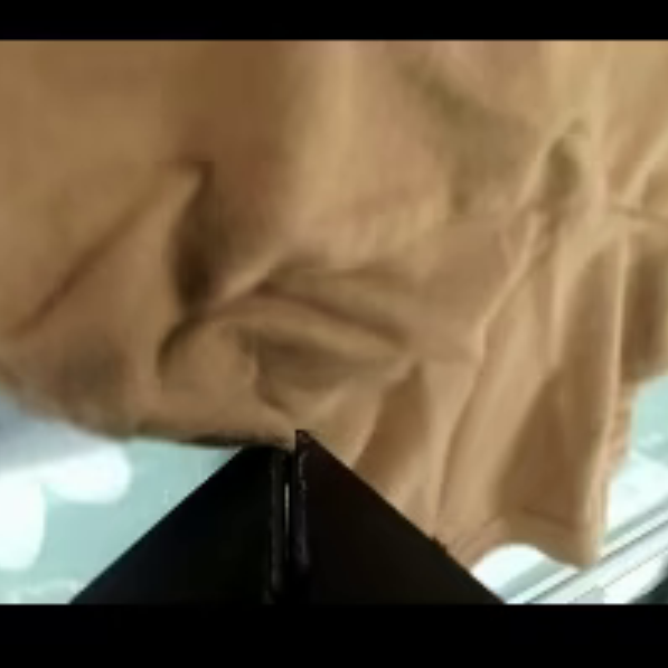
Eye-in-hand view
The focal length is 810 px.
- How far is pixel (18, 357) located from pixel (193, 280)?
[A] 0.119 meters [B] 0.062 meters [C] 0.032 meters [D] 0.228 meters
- C
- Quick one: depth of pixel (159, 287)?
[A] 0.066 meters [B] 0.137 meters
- B
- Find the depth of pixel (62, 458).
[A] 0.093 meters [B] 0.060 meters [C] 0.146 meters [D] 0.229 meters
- C
